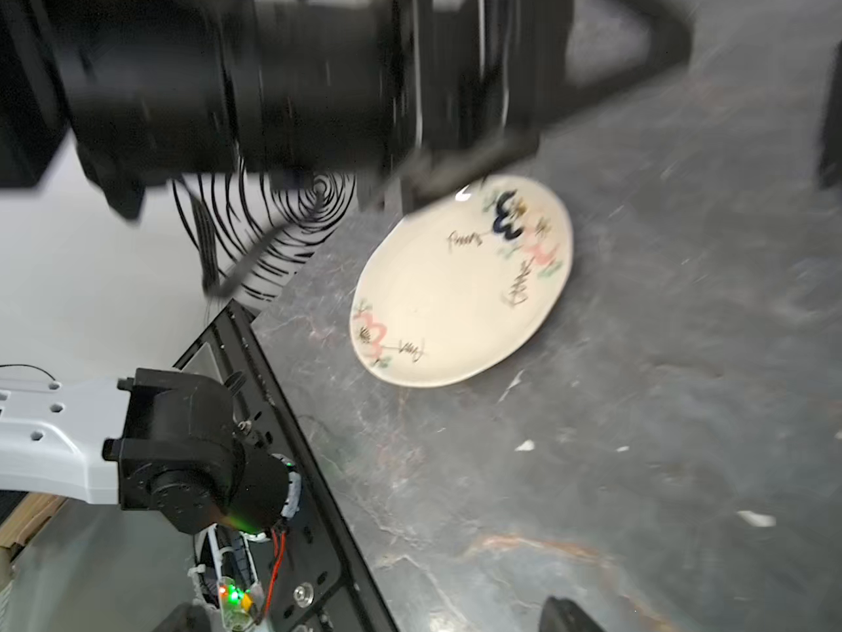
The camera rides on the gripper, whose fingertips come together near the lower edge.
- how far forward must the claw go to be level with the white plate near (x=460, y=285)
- The approach depth from the fingertips to the white plate is about 31.2 centimetres.
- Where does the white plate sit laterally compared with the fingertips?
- Measured sideways from the fingers, the position of the white plate is 7.1 centimetres to the right.
